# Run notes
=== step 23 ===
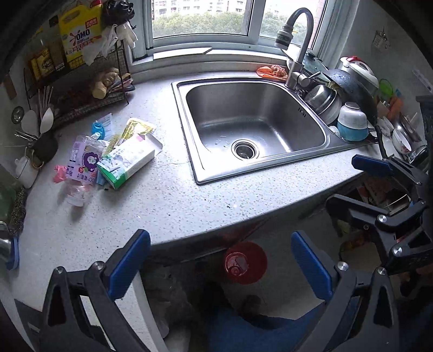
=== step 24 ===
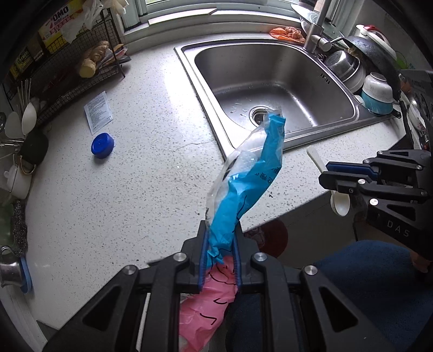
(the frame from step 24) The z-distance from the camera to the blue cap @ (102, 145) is 216 mm.
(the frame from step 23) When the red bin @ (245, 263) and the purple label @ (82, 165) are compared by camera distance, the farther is the red bin.
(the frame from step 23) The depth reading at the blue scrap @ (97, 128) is 296 mm.
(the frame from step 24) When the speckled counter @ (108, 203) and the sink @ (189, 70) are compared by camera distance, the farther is the sink.
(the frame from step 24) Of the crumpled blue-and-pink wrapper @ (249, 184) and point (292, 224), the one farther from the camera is point (292, 224).
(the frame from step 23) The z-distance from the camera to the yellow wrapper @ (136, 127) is 322 mm.
